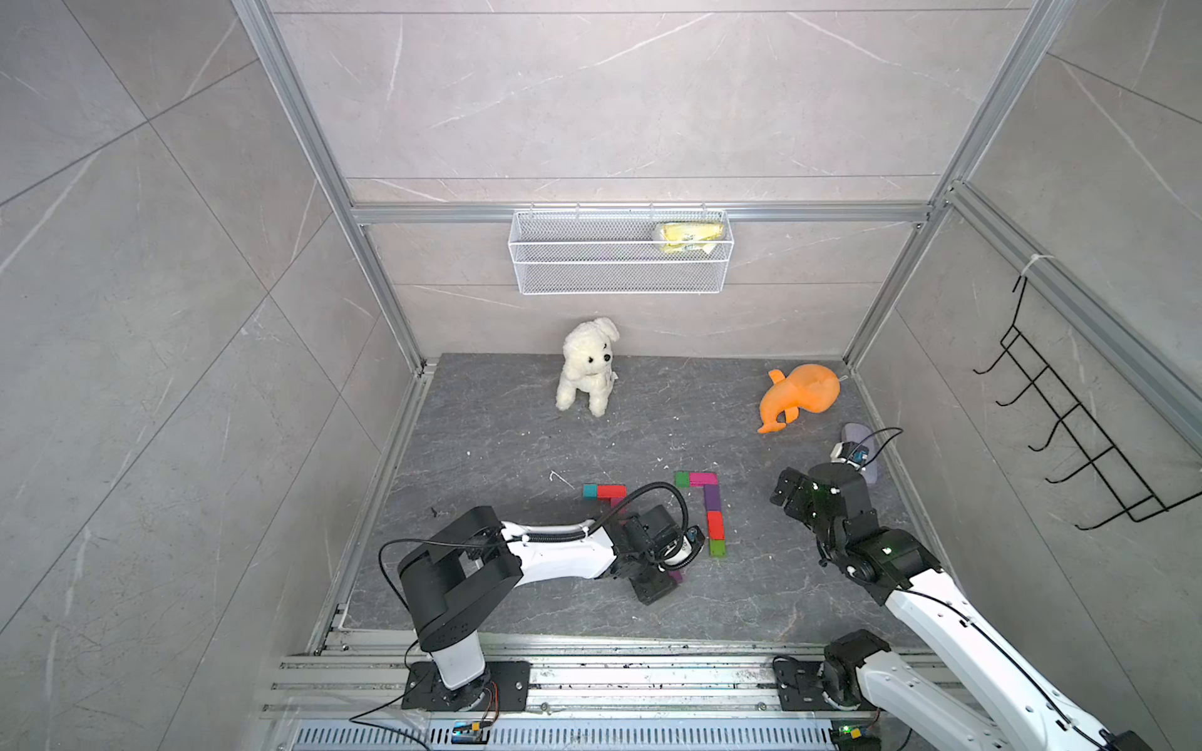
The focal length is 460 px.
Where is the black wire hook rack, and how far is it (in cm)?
(1135, 499), 59.8 cm
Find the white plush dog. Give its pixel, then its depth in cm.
(588, 358), 98.5 cm
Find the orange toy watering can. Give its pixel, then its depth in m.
(814, 388), 1.074 m
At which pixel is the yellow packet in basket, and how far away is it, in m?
(678, 236), 0.866 m
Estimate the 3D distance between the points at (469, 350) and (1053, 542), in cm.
126.4
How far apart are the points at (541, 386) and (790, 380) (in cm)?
61.9
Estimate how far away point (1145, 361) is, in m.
0.565
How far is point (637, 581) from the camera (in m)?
0.755
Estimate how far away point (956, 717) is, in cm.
52.3
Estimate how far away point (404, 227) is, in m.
0.985
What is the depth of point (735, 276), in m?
1.054
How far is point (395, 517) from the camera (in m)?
0.953
